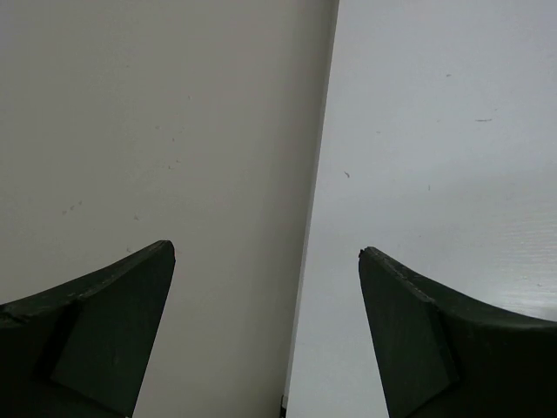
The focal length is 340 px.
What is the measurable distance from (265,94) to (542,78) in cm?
28.1

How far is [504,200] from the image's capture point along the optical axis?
201 millimetres

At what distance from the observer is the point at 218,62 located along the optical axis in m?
0.388

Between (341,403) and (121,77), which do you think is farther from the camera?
(121,77)

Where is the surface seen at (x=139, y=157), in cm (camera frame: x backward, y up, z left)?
(-32.3, 5.2, 13.2)

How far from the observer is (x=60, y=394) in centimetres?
7.5

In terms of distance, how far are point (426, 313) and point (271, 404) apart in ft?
1.059

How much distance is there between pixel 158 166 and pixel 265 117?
0.143m

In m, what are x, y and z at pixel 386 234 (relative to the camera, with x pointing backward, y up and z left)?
(-0.267, -0.018, -0.084)

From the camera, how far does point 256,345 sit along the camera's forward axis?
352mm

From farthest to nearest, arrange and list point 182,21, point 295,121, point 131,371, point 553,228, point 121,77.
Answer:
point 295,121 → point 182,21 → point 121,77 → point 553,228 → point 131,371

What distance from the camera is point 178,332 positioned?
0.315 metres

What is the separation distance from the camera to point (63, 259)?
0.906ft

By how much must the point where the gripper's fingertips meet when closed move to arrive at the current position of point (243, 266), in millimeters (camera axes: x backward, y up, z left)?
(-211, -40, 31)

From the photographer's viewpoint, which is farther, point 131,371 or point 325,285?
point 325,285

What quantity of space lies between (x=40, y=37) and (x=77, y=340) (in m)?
0.323

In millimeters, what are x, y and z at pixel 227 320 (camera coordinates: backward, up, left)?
(-342, -108, 51)

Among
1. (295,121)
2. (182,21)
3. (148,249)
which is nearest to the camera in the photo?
(148,249)

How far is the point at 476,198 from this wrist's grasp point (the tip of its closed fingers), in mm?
149

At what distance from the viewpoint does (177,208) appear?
0.334 meters

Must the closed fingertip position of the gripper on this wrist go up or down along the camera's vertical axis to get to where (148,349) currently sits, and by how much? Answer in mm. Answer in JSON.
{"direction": "down", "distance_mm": 33}

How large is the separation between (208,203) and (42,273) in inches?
6.05

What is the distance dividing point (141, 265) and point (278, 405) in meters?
0.303

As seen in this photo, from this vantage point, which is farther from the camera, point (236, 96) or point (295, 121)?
point (295, 121)

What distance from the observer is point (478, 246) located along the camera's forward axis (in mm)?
205

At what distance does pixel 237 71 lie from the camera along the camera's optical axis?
1.307ft

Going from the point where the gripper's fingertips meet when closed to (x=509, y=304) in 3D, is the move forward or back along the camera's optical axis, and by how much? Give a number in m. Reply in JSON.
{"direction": "forward", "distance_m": 0.033}
